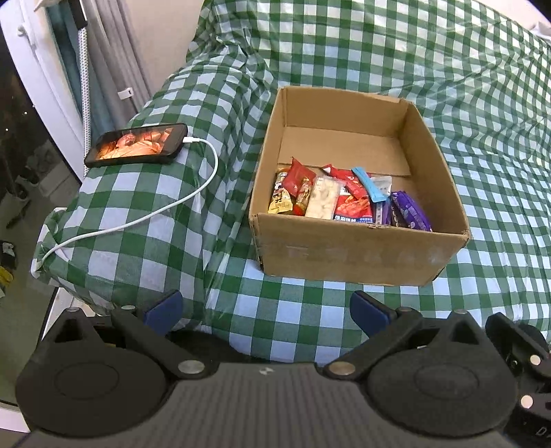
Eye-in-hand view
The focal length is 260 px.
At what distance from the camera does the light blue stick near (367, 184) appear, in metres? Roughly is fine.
0.40 metres
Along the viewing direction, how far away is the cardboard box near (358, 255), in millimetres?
298 millimetres
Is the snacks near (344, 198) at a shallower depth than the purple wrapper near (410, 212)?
No
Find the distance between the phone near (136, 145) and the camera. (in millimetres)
309 millimetres
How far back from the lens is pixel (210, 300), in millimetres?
350 millimetres
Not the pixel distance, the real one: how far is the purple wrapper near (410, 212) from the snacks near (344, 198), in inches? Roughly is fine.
4 inches
